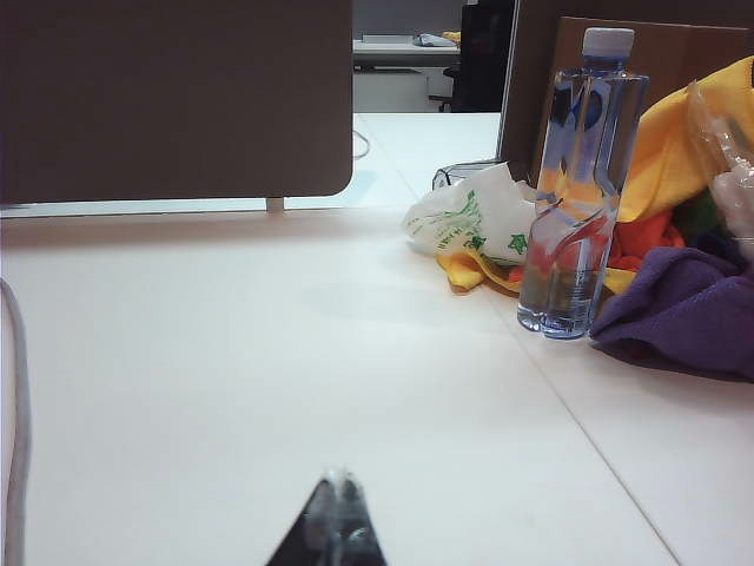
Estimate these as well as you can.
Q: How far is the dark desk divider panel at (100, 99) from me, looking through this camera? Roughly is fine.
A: The depth is 59cm.
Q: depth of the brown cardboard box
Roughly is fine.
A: 53cm from the camera.
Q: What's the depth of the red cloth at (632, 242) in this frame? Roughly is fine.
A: It's 51cm away.
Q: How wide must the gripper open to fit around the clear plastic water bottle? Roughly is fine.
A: Just about 6cm.
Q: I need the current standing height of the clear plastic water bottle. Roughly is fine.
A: It's 23cm tall.
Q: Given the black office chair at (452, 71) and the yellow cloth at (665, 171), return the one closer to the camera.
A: The yellow cloth.
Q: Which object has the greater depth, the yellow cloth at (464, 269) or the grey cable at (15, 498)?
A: The yellow cloth is further away.
